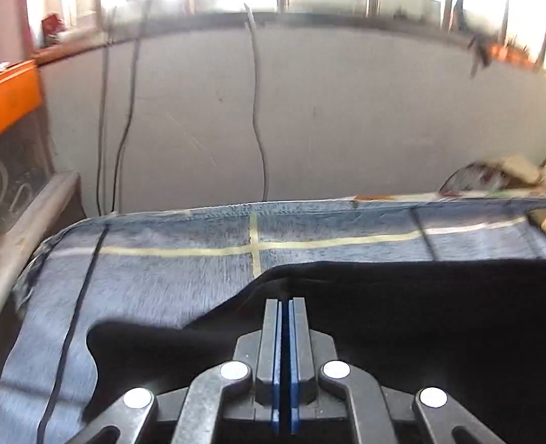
What is the distance between the camera and the point at <190, 238>, in centimetres? Number only.

29.3

Which of these two is further from the camera: the point at <400, 214>, the point at <503, 73>?

point at <503, 73>

Does the point at <313, 297> appear closer to the camera than the point at <537, 212> in this picture? True or false?

True.

How far is it from the point at <400, 214> over to the point at <537, 212>, in centimetres? Number only.

23.3

Quick one: depth of the point at <334, 75>, in centimetres? Number only.

43.3

